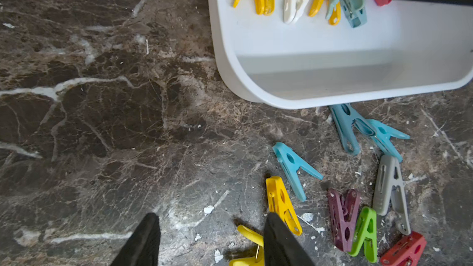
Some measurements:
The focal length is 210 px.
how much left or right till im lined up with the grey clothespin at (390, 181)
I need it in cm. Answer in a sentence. The side offset from the fingertips to the grey clothespin at (390, 181) works out to 18.7cm right.
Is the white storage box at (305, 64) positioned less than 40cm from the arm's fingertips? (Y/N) Y.
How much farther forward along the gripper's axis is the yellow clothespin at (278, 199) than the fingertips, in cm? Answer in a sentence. The gripper's remaining advance to be level with the yellow clothespin at (278, 199) is 6.8cm.
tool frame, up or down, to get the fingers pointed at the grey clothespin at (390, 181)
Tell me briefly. It's down in the gripper's frame.
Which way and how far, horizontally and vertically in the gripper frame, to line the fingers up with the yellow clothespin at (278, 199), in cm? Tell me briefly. It's 6.0cm right and 6.3cm down.
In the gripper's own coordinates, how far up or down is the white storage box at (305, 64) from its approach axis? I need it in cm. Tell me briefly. You'd move 2.9cm up.
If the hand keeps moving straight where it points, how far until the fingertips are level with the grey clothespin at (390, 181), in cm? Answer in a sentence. The remaining forward travel before the fingers are even with the grey clothespin at (390, 181) is 9.7cm.
